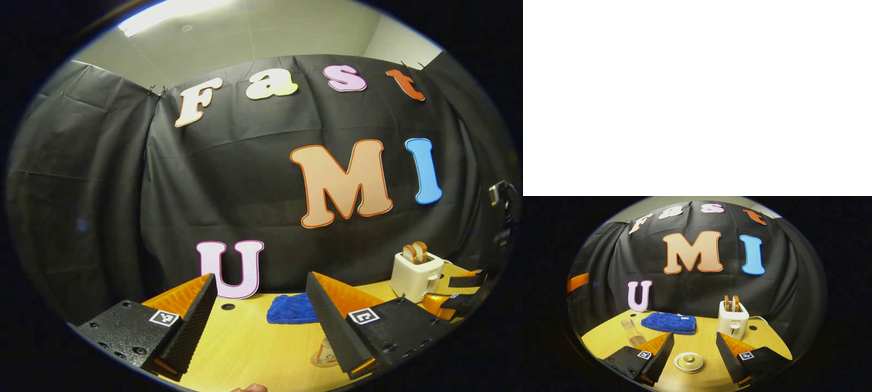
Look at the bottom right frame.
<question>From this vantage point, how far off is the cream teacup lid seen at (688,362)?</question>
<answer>about 0.198 metres</answer>
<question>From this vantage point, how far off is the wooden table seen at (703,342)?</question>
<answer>about 0.352 metres</answer>
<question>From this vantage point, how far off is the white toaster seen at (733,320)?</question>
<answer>about 0.297 metres</answer>
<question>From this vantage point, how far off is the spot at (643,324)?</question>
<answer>about 0.436 metres</answer>
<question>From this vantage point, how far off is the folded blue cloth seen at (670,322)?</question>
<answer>about 0.477 metres</answer>
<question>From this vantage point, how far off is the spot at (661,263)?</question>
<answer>about 0.537 metres</answer>
